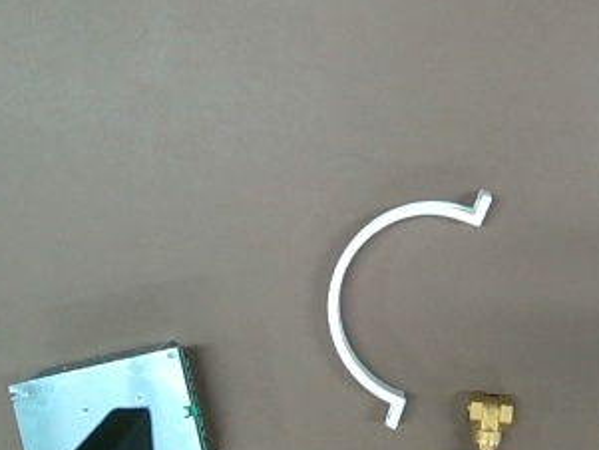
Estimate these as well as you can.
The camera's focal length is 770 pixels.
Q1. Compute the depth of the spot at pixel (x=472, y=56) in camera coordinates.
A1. I'd say 0.602 meters.

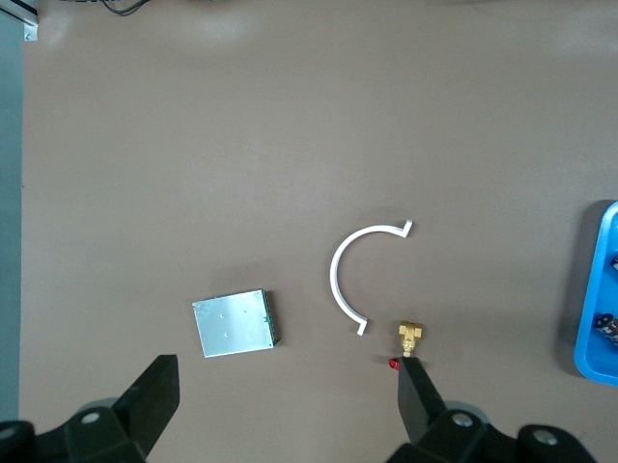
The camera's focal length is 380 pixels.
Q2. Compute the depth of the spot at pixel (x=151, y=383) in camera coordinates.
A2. I'd say 0.126 meters.

